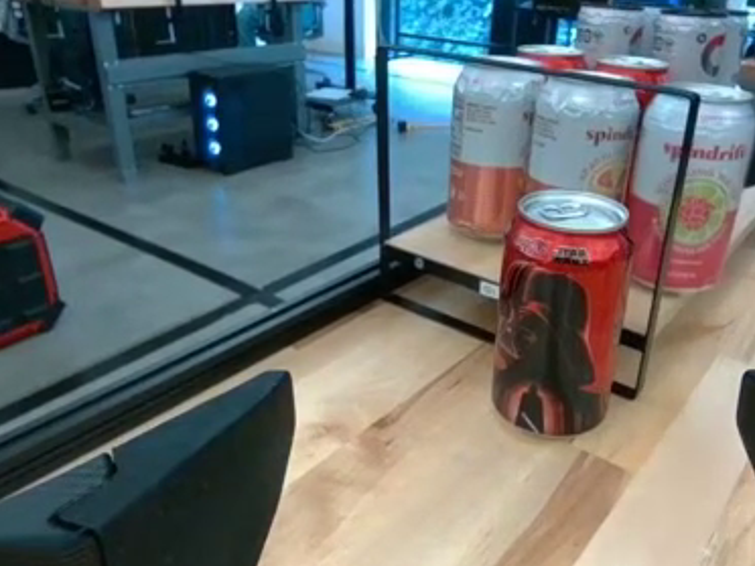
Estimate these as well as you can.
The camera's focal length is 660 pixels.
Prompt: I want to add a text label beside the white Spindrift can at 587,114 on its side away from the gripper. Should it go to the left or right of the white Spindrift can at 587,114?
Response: right

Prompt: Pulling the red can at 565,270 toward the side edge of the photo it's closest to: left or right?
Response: right

